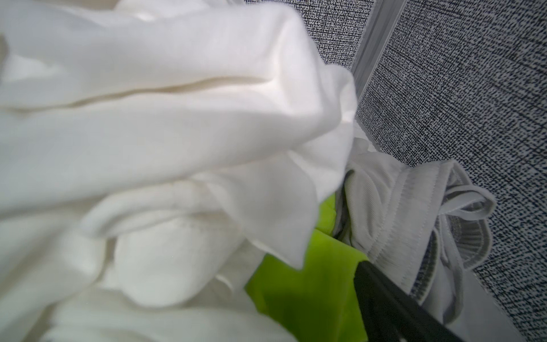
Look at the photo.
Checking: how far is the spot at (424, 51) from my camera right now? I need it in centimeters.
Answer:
30.6
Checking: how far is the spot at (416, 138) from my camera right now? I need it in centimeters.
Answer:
32.2
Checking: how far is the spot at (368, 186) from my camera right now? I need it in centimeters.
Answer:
15.5
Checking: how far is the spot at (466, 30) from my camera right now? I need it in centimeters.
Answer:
25.0
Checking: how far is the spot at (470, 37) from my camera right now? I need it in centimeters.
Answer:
24.6
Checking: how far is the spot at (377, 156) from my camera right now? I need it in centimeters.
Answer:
18.3
